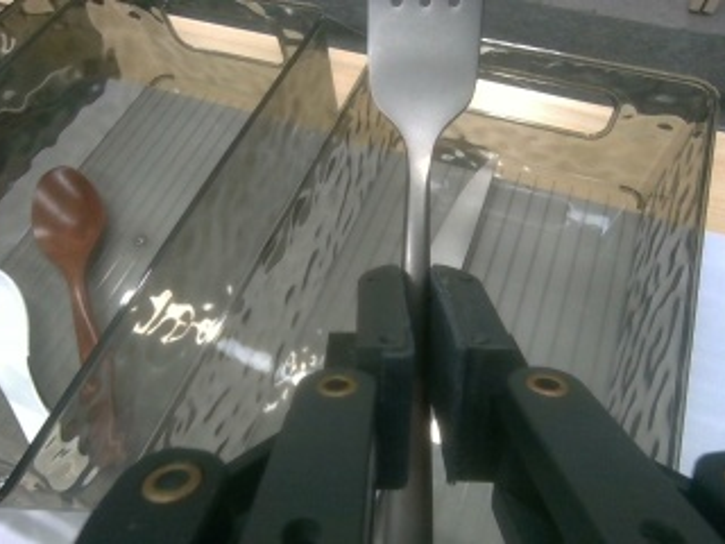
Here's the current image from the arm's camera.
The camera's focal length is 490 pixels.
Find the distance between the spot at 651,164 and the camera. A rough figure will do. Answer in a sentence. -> That's 251 millimeters.
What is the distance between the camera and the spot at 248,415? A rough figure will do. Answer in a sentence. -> That's 237 millimeters.
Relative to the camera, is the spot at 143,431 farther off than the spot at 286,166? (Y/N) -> N
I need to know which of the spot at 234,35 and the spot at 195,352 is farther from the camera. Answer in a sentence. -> The more distant is the spot at 234,35.
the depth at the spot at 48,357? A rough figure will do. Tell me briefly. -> Close to 261 millimeters.
